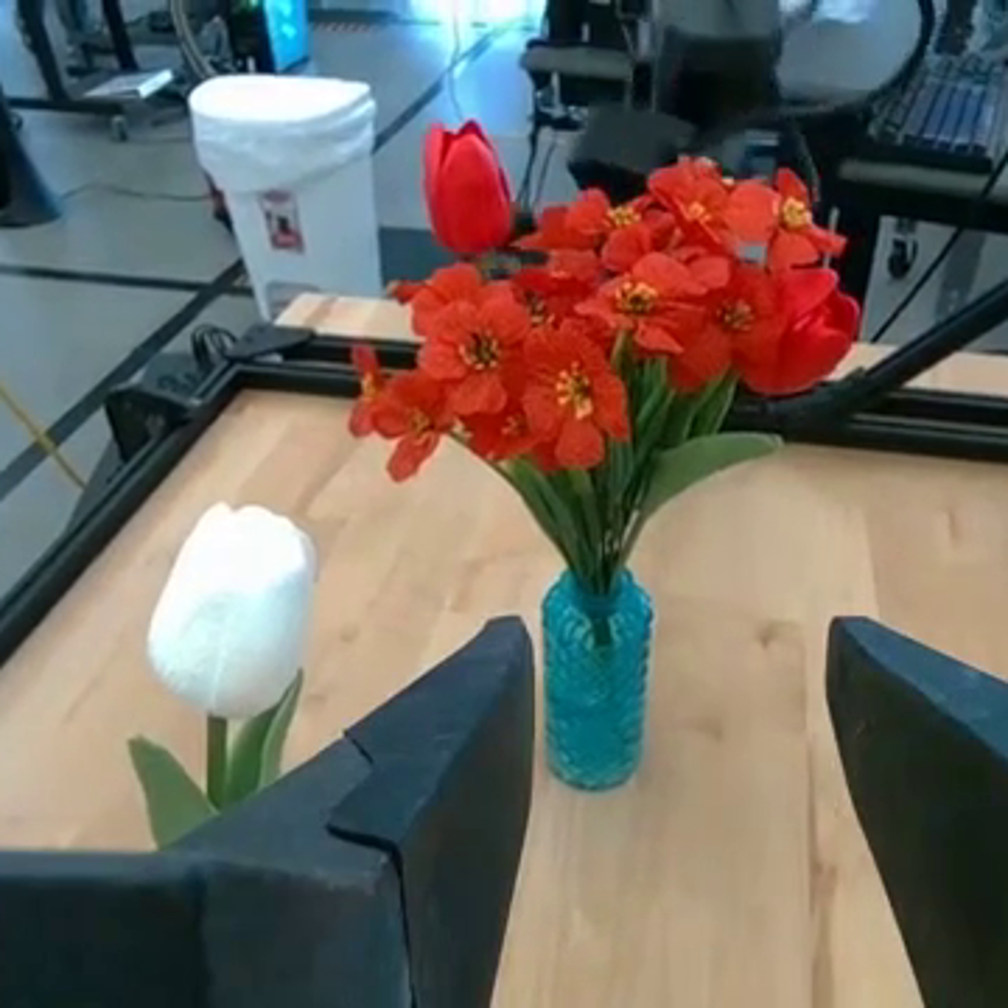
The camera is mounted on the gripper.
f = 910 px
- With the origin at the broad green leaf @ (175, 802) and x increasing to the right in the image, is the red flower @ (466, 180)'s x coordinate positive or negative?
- positive
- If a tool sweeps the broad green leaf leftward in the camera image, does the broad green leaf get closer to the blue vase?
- no
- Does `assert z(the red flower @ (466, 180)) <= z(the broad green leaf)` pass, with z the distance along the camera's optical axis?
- no
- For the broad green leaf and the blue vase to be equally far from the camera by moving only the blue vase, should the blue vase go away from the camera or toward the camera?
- toward the camera
